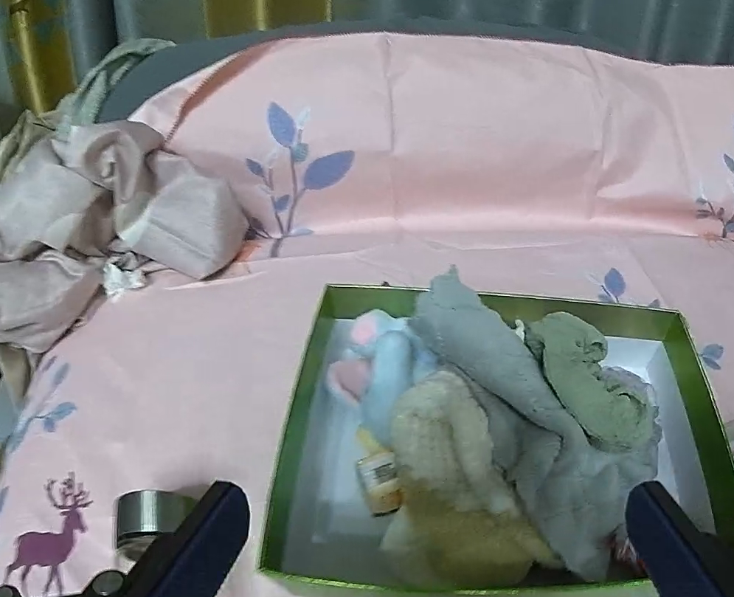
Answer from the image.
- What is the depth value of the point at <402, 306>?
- about 12.8 inches
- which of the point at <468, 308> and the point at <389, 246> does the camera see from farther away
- the point at <389, 246>
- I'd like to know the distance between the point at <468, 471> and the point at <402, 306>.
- about 5.6 inches
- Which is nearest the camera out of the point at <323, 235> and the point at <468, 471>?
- the point at <468, 471>
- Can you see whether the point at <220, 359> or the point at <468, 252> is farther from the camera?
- the point at <468, 252>
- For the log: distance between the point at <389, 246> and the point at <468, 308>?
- about 9.9 inches
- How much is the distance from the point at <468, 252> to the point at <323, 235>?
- about 6.4 inches
